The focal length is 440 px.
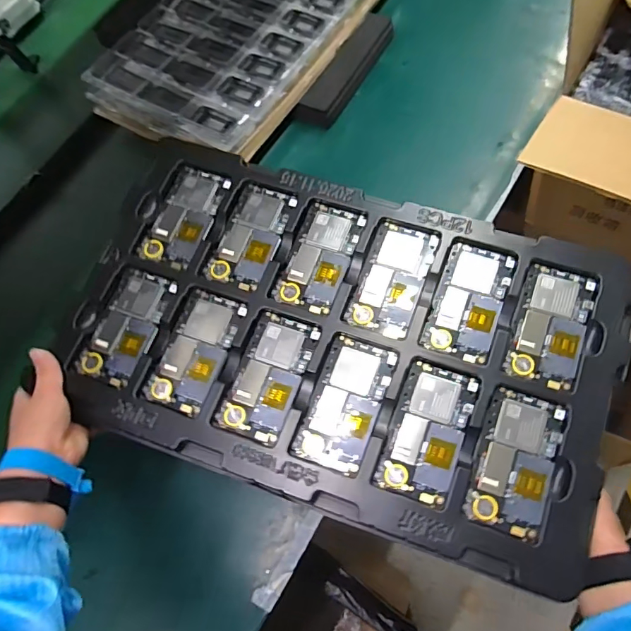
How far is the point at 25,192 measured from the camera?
2.686ft

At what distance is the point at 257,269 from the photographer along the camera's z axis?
500 millimetres

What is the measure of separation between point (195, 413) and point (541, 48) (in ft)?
2.59

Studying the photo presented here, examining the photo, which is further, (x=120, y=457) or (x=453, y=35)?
(x=453, y=35)

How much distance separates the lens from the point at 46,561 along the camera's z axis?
347mm

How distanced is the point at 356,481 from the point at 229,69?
669mm

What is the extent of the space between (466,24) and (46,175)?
0.77 m

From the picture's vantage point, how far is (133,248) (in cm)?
53.2

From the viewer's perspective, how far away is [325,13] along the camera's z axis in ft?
2.57

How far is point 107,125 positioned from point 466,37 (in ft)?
2.08

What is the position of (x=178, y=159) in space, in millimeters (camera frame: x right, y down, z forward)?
(-159, -181, 567)

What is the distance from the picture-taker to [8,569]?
0.32 m

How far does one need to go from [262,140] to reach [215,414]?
45.6 cm

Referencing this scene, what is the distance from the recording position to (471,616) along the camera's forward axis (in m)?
1.02

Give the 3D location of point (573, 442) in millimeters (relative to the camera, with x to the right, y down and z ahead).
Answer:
(237, 116, 370)

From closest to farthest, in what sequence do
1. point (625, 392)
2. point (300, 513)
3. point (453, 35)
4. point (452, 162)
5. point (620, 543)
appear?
point (620, 543)
point (300, 513)
point (452, 162)
point (453, 35)
point (625, 392)

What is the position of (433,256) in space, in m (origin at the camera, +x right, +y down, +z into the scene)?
(0.130, -0.061, 0.473)

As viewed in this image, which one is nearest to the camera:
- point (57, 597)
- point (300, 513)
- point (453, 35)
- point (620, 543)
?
point (57, 597)

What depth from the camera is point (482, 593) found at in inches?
40.46

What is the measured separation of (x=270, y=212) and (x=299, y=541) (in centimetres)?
38.6

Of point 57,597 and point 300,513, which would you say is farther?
point 300,513

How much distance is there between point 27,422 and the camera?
0.44 m

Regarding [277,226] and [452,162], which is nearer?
[277,226]
